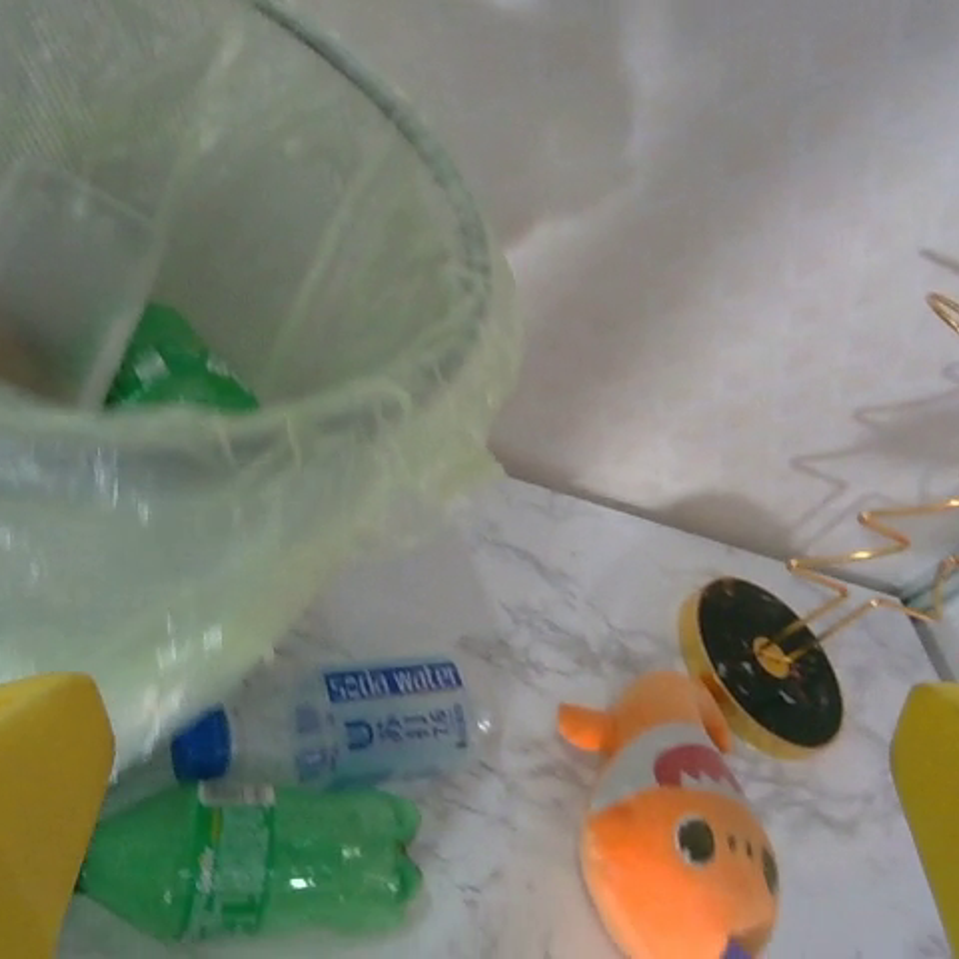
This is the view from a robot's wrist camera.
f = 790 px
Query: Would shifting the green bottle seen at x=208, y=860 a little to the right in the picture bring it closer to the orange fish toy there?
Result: yes
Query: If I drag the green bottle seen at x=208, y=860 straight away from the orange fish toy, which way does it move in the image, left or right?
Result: left
